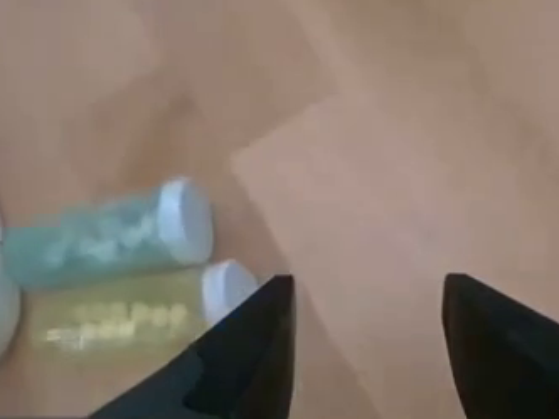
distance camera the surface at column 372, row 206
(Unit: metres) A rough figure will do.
~0.18 m.
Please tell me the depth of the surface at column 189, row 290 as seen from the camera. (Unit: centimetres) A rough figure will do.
~17 cm.
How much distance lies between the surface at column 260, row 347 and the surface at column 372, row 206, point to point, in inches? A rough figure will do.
~4 in.
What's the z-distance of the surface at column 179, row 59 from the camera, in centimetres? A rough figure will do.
~21 cm.
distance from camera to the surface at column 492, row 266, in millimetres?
~168 mm.
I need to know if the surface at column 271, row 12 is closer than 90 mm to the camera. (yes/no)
No.
